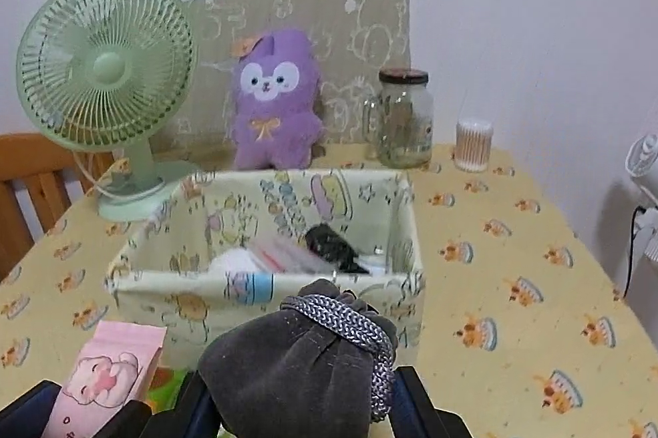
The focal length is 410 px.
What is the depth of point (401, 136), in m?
0.556
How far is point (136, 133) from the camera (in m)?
0.449
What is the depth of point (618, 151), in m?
0.621
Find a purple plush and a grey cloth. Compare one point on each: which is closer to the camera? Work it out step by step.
Purple plush: pixel (276, 81), depth ~ 55.1 cm
Grey cloth: pixel (288, 385), depth ~ 10.1 cm
Depths: 10.1 < 55.1
Answer: grey cloth
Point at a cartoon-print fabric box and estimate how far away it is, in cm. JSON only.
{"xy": [161, 282], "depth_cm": 23.0}
